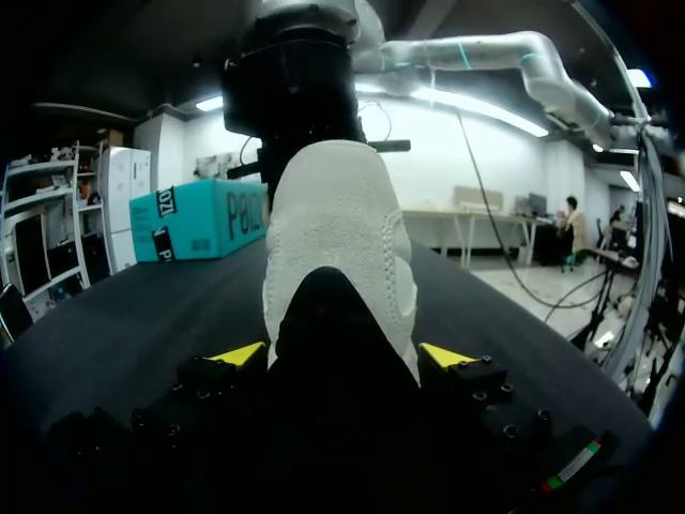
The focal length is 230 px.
- how far is pixel column 255, row 187 from pixel column 257, row 271 in real life
Measure in feet. Answer in a sentence.
- I get 1.1 ft.
- Is the camera closer to pixel column 452, row 104 than to pixel column 481, row 178? Write 1 for yes and 0 for no.
- 1
- How long would a straight line from pixel column 452, row 104 to pixel column 481, row 178 be? Measure in feet. Tell me briefly.
- Around 4.1 ft, point to point.
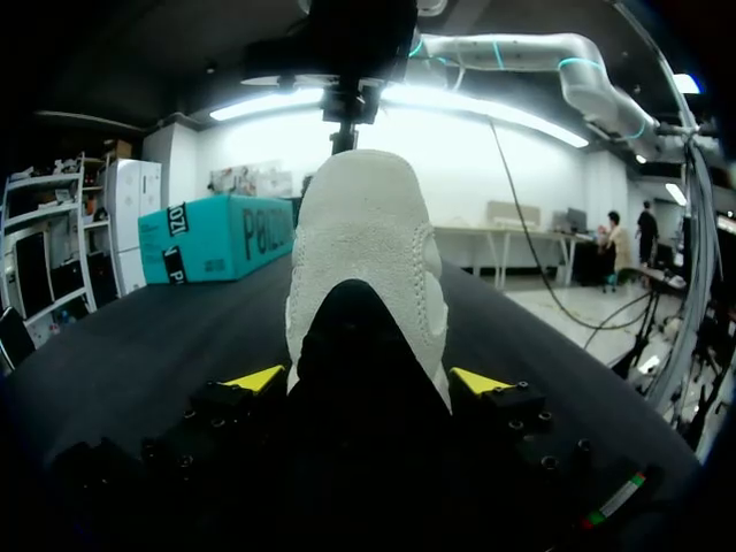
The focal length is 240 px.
- how far is pixel column 285, row 191 from pixel column 541, row 282 in real life
Measure in feet. Answer in a sentence.
- I get 12.1 ft.
- How long would a straight line from pixel column 484, row 216 to pixel column 422, row 308 be? Measure in feet. Tell me briefly.
- Around 11.3 ft, point to point.
